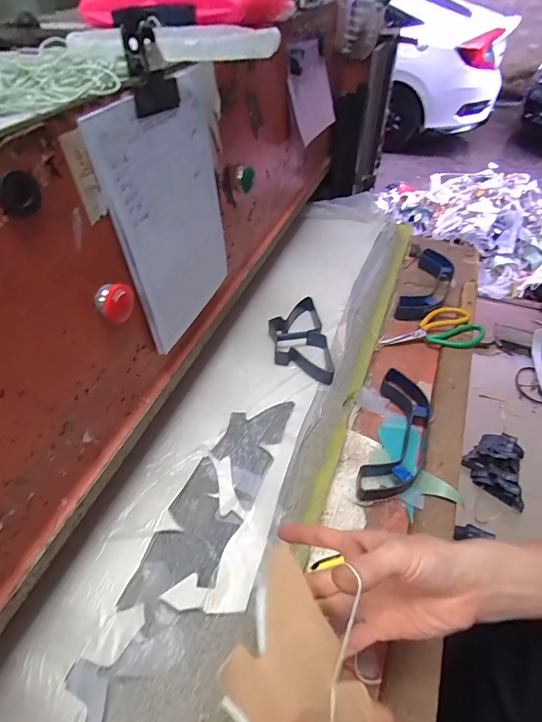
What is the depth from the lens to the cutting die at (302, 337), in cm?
69.3
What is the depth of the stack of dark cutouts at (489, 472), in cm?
153.6
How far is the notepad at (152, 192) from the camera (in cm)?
45.5
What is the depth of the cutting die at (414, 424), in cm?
58.4
